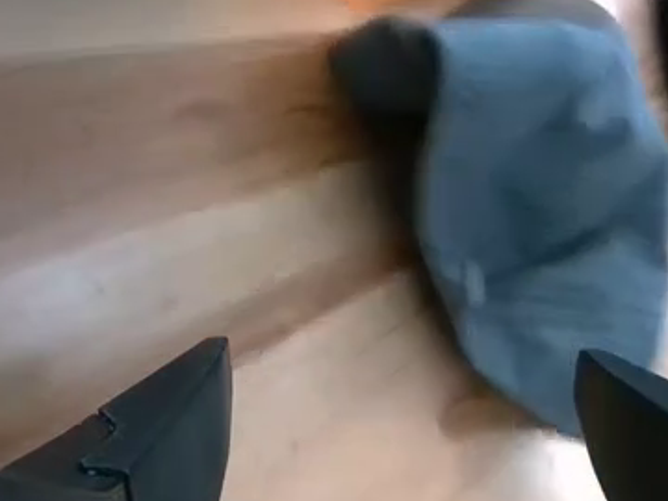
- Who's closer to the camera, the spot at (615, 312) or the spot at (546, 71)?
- The spot at (546, 71).
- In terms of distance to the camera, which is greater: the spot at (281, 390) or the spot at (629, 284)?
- The spot at (629, 284).
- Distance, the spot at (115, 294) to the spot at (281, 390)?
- Around 5.8 cm.
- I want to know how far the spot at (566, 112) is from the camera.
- Around 19.8 cm.
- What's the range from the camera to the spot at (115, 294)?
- Around 15.1 cm.
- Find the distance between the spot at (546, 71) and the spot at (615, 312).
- Around 9.7 cm.
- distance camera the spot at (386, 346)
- Around 21.8 cm.
